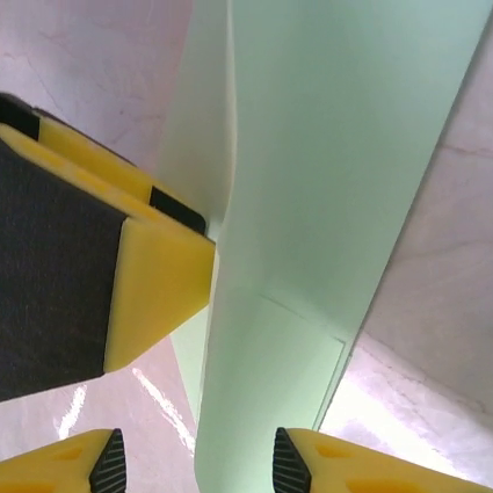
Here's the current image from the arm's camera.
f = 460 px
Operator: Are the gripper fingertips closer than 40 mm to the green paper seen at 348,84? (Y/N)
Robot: N
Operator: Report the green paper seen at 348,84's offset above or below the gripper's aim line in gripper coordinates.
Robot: up 66 mm
